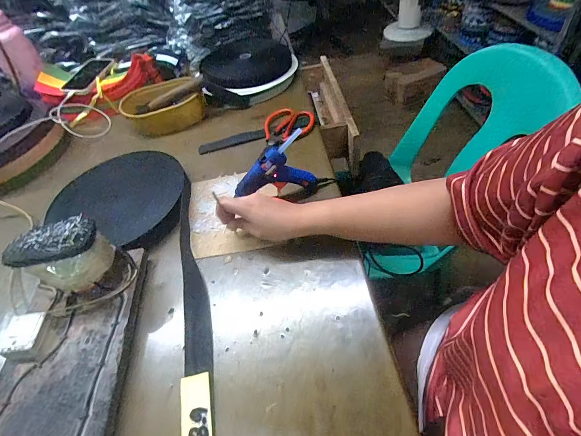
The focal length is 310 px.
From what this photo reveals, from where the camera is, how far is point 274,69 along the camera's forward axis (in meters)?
0.894

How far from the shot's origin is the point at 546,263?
0.683ft

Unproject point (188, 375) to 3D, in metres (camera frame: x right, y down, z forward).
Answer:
(-0.115, 0.178, 0.353)

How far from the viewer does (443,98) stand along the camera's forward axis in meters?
0.778

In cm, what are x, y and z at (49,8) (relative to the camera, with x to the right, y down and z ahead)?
(-57.8, -50.1, 74.8)

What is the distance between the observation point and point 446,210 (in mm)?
385

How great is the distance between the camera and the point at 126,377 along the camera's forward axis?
34.9cm

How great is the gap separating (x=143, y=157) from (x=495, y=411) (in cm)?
60.0

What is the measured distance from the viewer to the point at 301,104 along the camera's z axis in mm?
772

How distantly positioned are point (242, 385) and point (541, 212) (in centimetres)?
32.8

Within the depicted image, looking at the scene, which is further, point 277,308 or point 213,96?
point 213,96

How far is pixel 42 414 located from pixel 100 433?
0.237 ft

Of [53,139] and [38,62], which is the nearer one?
[53,139]

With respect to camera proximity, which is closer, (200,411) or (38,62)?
(200,411)

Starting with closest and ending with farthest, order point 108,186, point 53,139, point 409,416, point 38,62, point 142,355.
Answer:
point 409,416, point 142,355, point 108,186, point 53,139, point 38,62

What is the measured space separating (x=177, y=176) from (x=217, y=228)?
137mm

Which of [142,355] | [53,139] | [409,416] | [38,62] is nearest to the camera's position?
[409,416]

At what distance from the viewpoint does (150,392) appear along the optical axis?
0.348m

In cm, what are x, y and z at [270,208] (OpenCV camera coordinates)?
(-2.7, -1.3, 42.2)

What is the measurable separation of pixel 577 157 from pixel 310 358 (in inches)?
11.95

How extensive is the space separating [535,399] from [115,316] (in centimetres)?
42.2

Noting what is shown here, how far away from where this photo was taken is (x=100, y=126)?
0.771 m

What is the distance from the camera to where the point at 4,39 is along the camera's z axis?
2.156ft
